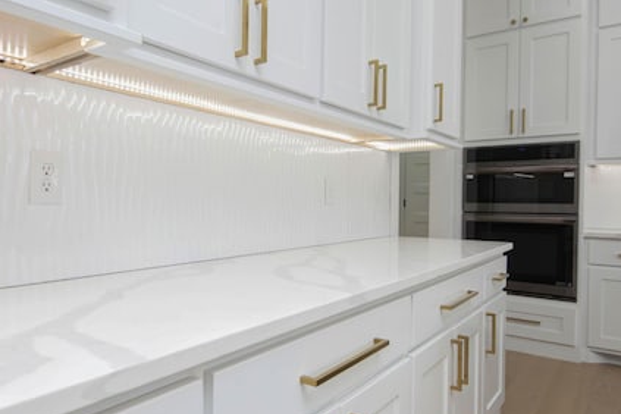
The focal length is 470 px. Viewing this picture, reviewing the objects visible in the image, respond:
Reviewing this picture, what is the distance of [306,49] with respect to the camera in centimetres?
124

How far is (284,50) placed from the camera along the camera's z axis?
1155 millimetres

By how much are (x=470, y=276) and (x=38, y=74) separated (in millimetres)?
1475

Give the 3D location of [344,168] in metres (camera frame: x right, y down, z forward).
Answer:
(0.14, -0.16, 1.99)

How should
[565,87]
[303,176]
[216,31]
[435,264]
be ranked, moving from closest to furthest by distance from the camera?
[216,31] < [435,264] < [303,176] < [565,87]

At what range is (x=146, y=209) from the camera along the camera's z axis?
1.13 metres

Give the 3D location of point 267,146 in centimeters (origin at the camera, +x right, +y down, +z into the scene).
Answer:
(-14, -20, 155)

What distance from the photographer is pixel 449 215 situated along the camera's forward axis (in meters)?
3.56

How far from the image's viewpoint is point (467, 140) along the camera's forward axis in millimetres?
3525

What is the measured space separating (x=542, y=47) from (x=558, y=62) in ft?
0.49

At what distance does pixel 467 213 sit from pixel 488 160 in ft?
1.31

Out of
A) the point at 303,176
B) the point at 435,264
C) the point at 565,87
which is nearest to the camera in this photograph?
the point at 435,264

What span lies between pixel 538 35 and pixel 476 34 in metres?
0.41

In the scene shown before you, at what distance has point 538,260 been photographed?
10.7 ft

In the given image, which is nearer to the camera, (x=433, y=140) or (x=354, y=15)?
(x=354, y=15)

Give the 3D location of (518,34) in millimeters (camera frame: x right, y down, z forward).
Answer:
(1416, -1183, 3357)

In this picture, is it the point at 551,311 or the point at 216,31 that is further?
the point at 551,311

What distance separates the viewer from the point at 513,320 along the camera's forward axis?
3.38 meters

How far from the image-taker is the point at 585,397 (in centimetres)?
267

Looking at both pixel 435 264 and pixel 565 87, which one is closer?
pixel 435 264

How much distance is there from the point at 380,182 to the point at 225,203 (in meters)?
1.08

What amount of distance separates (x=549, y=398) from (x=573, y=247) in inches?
39.3

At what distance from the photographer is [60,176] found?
954mm
